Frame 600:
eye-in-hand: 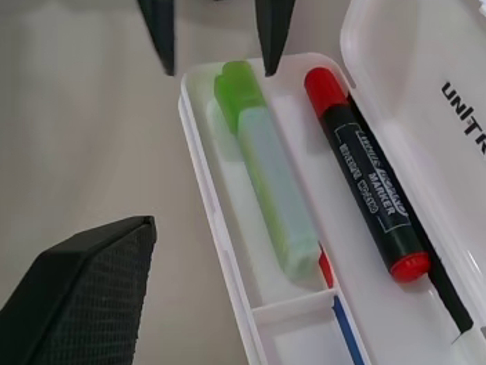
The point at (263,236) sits 25.1 cm from the camera.
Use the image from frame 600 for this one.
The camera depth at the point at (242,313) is 21.7 cm.
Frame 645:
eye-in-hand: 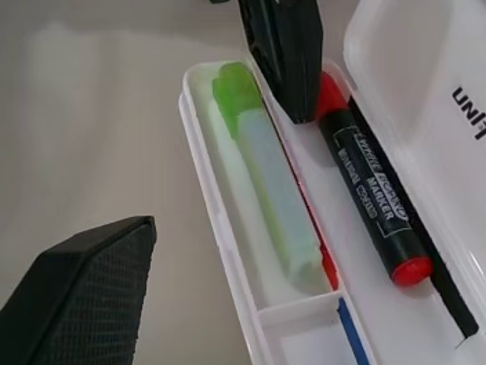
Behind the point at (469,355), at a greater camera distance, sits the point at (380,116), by 5.2 cm.
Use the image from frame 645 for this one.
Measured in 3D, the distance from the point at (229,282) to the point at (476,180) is 10.8 cm.
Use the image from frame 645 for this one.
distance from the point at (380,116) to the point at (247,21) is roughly 7.8 cm
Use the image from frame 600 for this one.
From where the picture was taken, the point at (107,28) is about 33.0 cm away.
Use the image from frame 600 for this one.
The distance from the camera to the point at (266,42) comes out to 25.2 cm.
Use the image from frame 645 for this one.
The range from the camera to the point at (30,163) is 26.8 cm.
